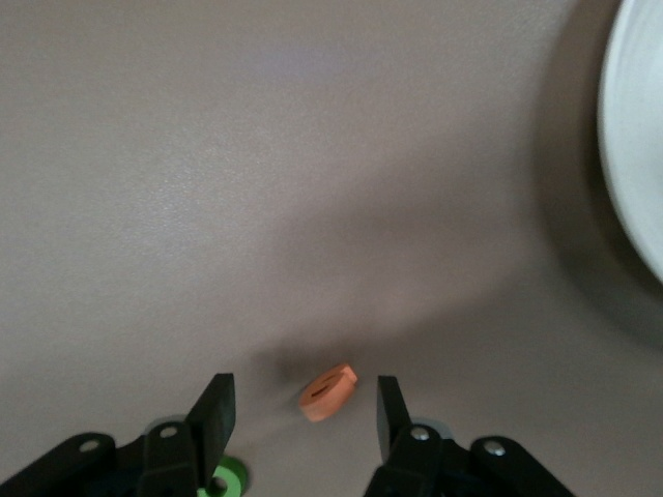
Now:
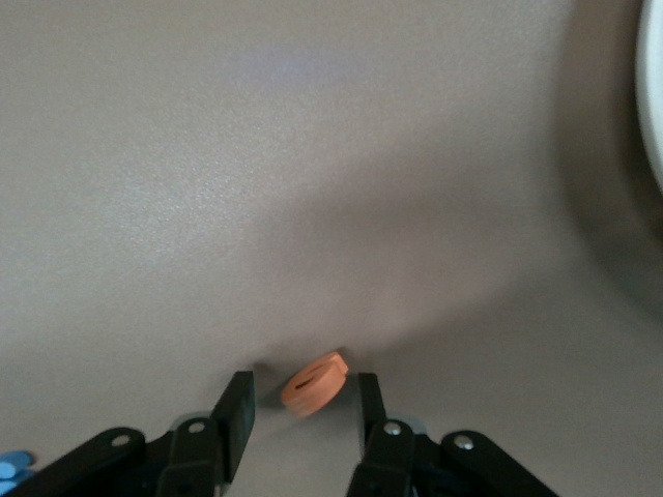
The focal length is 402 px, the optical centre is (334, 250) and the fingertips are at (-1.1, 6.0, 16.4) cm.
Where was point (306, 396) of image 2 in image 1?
[321, 402]
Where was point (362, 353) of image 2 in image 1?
[366, 352]
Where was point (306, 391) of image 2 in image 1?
[321, 398]
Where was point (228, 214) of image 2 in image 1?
[242, 222]
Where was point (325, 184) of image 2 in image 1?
[333, 193]
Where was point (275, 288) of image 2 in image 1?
[288, 296]
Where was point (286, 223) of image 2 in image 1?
[296, 229]
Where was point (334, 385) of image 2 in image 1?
[345, 392]
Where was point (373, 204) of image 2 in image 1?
[376, 212]
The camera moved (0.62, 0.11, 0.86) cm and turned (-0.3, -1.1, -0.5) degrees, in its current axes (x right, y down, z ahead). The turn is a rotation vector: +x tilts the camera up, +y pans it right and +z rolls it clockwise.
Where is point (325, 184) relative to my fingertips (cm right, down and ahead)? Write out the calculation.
In image 1: (333, 193)
Lens distortion: small
Without the rotation = (333, 193) rotated by (0.3, 1.1, 0.5) degrees = (341, 191)
Disparity in x = 341 - 325 = 16 px
Pixels from centre = 341 - 334 = 7 px
Depth = (focal length * move right - pixels from centre * move ahead) / disparity = (402 * 0.62 - 7 * 0.86) / 16 = (249.24 - 6.02) / 16 = 243.22 / 16 = 15.2 cm
Right of the camera = (x - centre x) * depth / focal length = (325 - 334) * 15.2 / 402 = -0.3 cm
Down from the camera = (y - centre y) * depth / focal length = (184 - 250) * 15.2 / 402 = -2.5 cm
From the fingertips = (right, down, depth) - fingertips = (-0.3, -2.5, 15.2) - (-1.1, 6.0, 16.4) = (0.8, -8.5, -1.2) cm
Between the fingers? no
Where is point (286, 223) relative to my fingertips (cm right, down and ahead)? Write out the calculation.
In image 1: (296, 229)
Lens distortion: small
Without the rotation = (296, 229) rotated by (0.3, 1.1, 0.5) degrees = (304, 227)
Disparity in x = 304 - 286 = 18 px
Pixels from centre = 304 - 334 = -30 px
Depth = (focal length * move right - pixels from centre * move ahead) / disparity = (402 * 0.62 - (-30) * 0.86) / 18 = (249.24 - (-25.8)) / 18 = 275.04 / 18 = 15.3 cm
Right of the camera = (x - centre x) * depth / focal length = (286 - 334) * 15.3 / 402 = -1.8 cm
Down from the camera = (y - centre y) * depth / focal length = (223 - 250) * 15.3 / 402 = -1.0 cm
From the fingertips = (right, down, depth) - fingertips = (-1.8, -1.0, 15.3) - (-1.1, 6.0, 16.4) = (-0.7, -7.0, -1.1) cm
Between the fingers? no
